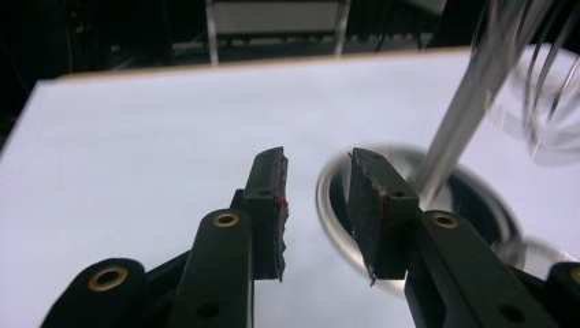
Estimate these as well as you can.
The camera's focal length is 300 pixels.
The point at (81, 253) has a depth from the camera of 6.9 in.
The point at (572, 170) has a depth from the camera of 10.9 in.
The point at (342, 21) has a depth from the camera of 66.5 in.
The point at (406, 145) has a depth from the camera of 11.3 in.
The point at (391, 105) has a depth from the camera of 13.5 in.
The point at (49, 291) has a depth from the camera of 6.2 in.
